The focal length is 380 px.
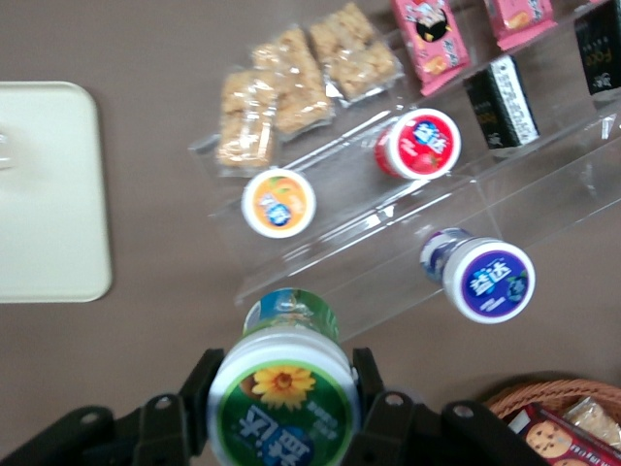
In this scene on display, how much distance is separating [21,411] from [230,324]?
0.31 meters

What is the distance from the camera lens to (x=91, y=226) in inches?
18.17

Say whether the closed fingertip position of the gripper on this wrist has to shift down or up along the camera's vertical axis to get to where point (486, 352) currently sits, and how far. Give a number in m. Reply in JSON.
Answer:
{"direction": "down", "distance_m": 0.105}

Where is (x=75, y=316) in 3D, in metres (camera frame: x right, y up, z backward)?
(-0.310, -0.108, -0.480)

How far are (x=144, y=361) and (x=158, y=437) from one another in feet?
1.51

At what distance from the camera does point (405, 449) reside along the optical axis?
0.08 meters

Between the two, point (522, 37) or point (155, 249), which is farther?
point (155, 249)

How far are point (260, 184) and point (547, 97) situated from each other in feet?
1.23

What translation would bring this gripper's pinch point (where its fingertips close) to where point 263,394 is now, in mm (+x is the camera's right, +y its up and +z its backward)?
(-7, 0, 31)

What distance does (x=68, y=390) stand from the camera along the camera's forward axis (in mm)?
494

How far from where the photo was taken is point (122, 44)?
1.428 ft

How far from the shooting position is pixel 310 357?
0.12 metres

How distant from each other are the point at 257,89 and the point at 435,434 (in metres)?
0.36

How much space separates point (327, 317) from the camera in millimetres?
184

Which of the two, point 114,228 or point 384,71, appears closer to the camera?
point 384,71

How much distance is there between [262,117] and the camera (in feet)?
1.27

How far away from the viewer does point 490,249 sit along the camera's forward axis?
0.24 m

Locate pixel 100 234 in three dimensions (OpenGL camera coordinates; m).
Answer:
(-0.267, -0.001, -0.462)

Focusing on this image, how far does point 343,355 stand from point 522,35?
40.3cm

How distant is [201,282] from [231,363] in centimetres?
37.0

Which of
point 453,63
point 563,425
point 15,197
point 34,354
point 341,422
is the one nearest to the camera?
point 341,422

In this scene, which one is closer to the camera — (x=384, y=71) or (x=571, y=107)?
(x=384, y=71)

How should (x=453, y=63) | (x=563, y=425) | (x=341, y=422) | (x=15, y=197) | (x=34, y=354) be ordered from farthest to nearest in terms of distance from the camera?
(x=34, y=354)
(x=15, y=197)
(x=563, y=425)
(x=453, y=63)
(x=341, y=422)

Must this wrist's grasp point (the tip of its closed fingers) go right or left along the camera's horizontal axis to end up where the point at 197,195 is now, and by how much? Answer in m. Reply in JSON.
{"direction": "left", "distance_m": 0.135}

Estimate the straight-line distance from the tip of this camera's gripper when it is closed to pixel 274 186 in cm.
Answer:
16.1

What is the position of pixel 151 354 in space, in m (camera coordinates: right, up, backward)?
(-0.214, -0.159, -0.488)

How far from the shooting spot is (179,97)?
1.457ft
